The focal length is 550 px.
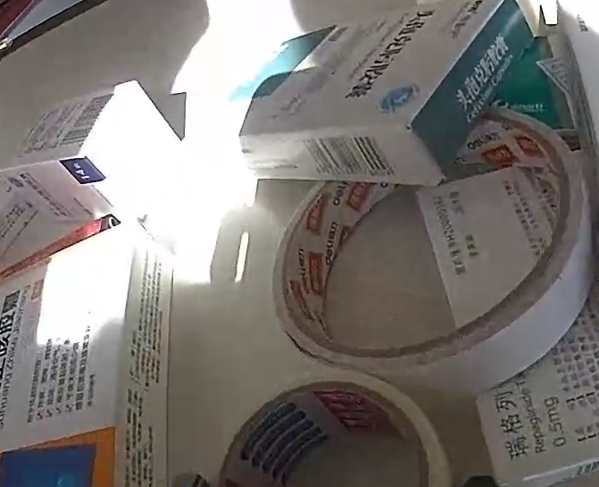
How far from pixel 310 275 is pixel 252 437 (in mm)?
58

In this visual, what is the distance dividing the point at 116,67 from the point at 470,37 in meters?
0.272

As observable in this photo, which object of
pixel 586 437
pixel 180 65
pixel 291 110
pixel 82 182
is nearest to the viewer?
pixel 586 437

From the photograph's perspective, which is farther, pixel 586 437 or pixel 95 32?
pixel 95 32

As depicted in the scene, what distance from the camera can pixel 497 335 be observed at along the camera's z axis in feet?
0.379

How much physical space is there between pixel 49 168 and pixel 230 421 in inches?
5.22

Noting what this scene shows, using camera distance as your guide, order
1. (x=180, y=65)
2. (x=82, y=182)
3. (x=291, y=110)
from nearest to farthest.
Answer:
(x=291, y=110) → (x=82, y=182) → (x=180, y=65)

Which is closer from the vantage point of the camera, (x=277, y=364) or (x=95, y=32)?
(x=277, y=364)

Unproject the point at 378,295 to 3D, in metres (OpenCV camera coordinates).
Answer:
(0.023, 0.015, 0.162)

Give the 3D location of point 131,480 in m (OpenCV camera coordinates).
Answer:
(-0.047, 0.063, 0.137)

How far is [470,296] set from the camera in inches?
5.55

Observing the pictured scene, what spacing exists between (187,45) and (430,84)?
9.00 inches

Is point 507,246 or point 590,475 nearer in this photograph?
point 590,475

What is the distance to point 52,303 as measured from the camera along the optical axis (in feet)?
0.595

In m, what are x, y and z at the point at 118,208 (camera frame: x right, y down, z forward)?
(-0.076, -0.016, 0.224)

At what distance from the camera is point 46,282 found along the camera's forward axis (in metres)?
0.190

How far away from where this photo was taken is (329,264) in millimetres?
173

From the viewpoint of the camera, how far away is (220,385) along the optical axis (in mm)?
169

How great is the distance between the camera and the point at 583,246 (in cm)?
11.9

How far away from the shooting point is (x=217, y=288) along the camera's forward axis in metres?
0.195

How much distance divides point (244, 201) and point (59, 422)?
0.108m

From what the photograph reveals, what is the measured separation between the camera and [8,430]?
0.154 metres

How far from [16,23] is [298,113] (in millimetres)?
2187
